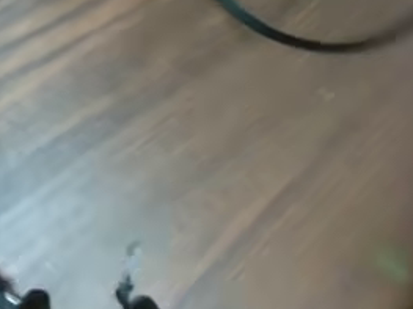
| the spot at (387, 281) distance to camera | 37 cm |
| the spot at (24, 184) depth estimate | 18 cm |
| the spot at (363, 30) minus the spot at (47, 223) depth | 8 cm |
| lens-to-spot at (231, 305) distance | 28 cm |
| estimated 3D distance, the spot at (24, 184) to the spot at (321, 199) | 17 cm |
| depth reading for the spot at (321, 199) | 29 cm |
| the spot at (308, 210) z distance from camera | 29 cm |
